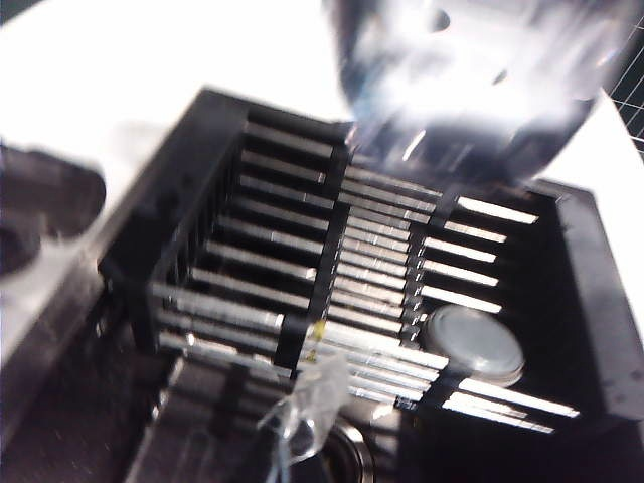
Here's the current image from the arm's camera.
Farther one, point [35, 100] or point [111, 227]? The farther one is point [35, 100].
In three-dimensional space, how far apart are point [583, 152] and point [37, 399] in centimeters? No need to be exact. The distance is about 54 cm.
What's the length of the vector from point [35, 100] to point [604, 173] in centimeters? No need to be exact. Close to 54 cm.
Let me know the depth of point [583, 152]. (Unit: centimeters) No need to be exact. The camera is 51 cm from point [583, 152].
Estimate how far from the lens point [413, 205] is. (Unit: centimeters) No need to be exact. 45 cm.
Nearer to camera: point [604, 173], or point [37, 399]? Point [37, 399], by the look of it.
